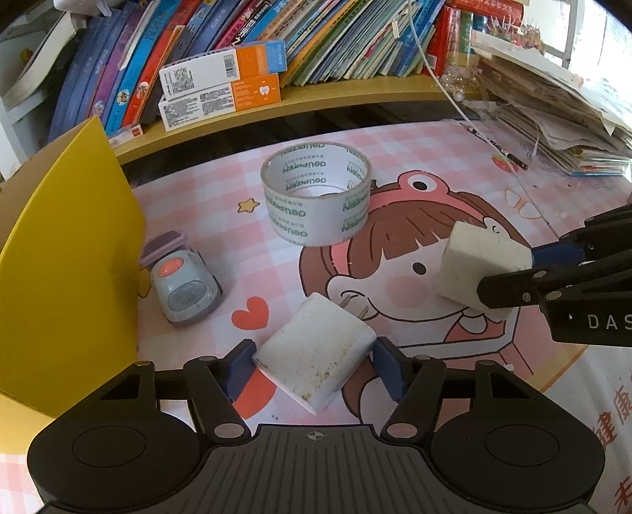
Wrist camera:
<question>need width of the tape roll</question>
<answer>Around 7.3 centimetres across.</answer>
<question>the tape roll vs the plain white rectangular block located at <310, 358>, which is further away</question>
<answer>The tape roll.</answer>
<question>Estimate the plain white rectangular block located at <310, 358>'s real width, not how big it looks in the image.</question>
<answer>Looks like 4.0 centimetres.</answer>
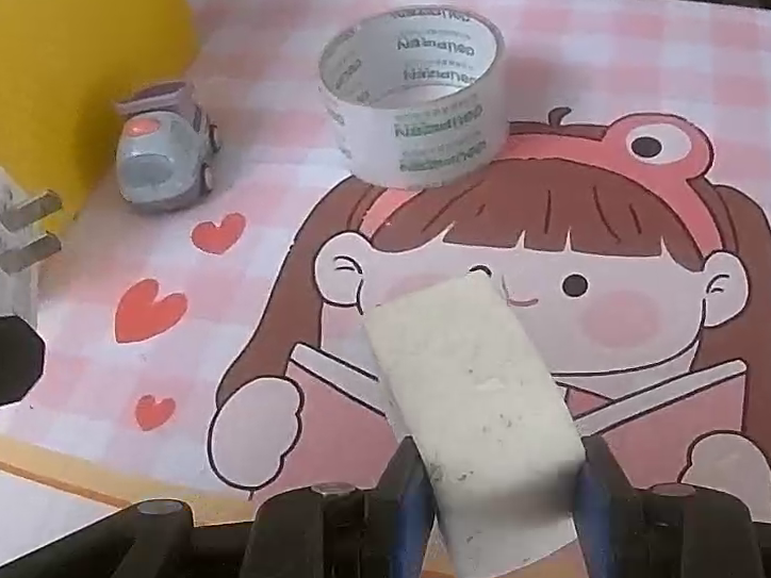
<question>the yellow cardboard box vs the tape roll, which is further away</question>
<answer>The tape roll.</answer>
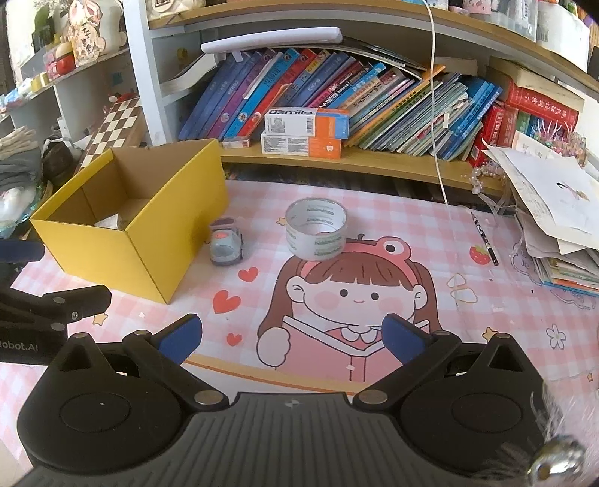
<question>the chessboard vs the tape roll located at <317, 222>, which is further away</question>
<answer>The chessboard.</answer>
